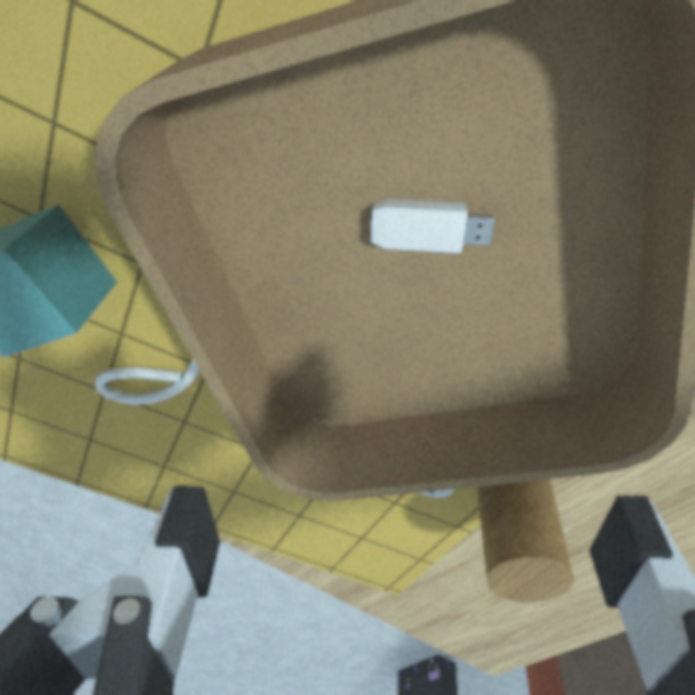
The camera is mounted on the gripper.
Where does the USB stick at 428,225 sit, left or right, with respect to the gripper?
right
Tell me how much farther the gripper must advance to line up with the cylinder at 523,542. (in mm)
79
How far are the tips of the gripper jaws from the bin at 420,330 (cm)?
15.3
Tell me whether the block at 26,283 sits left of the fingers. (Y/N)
Y
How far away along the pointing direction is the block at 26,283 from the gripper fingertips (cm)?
11.2
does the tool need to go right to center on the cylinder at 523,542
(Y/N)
Y
